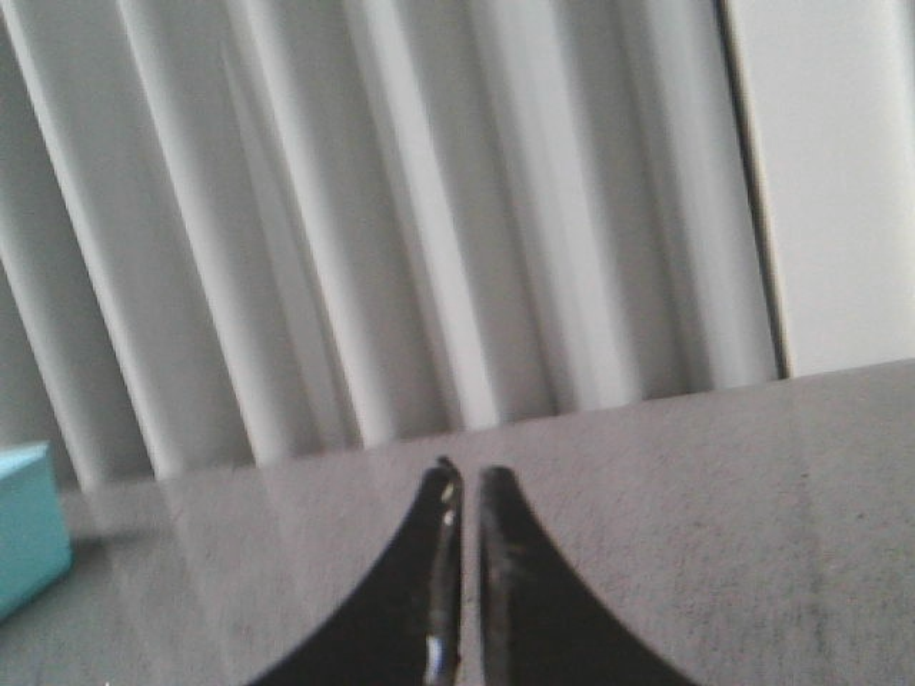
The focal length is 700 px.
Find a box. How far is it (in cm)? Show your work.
Location: (29, 520)
Edges: (36, 443), (36, 595)
Apparent size = 595 - 443 = 152 px
True size: about 12.0 cm
Depth = focal length * true size / apparent size = 700 * 12.0 / 152 = 55.3 cm
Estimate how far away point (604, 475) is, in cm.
53.0
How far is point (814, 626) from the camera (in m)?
0.32
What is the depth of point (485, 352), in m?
0.68
